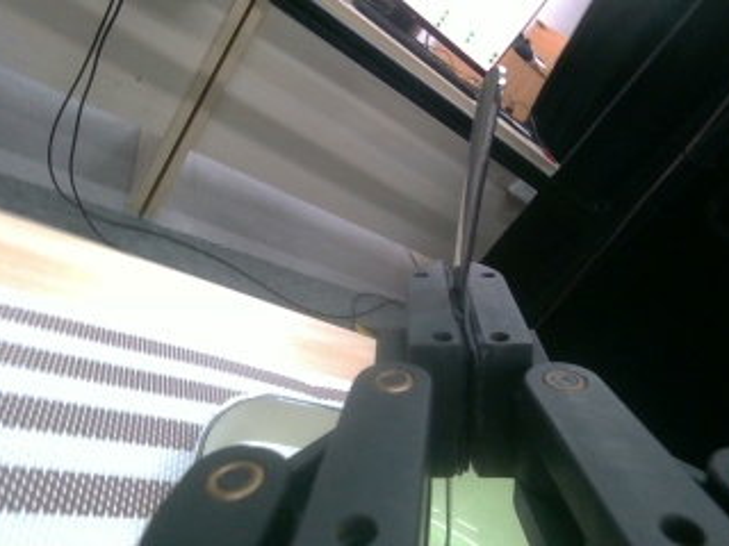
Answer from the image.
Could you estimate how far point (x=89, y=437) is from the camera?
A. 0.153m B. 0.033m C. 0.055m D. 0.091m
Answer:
A.
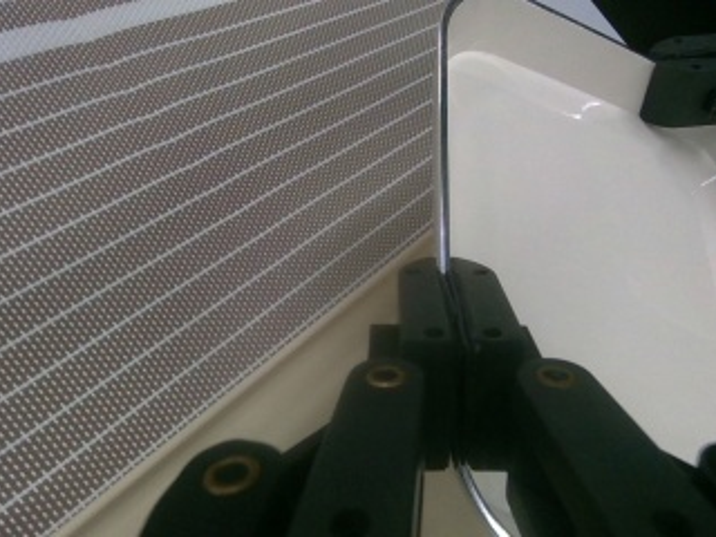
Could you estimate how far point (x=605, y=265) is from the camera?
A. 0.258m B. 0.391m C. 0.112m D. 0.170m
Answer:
D.
